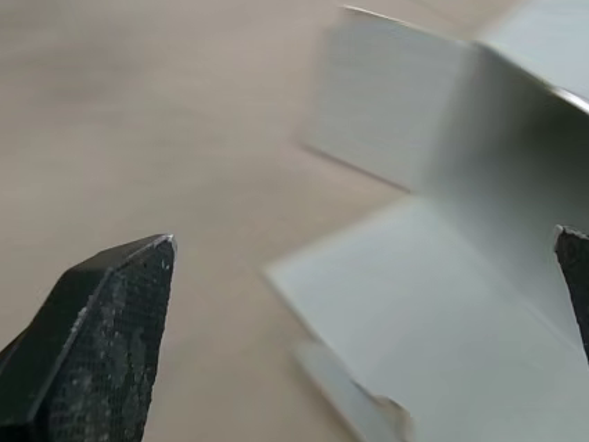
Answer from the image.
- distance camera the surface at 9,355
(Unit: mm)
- 64 mm.
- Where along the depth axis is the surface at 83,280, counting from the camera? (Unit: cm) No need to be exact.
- Close to 7 cm.
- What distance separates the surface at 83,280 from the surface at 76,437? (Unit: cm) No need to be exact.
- It comes to 2 cm.
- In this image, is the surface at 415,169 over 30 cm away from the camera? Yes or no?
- No.
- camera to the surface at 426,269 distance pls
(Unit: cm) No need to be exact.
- Its depth is about 22 cm.
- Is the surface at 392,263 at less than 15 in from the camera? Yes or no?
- Yes.
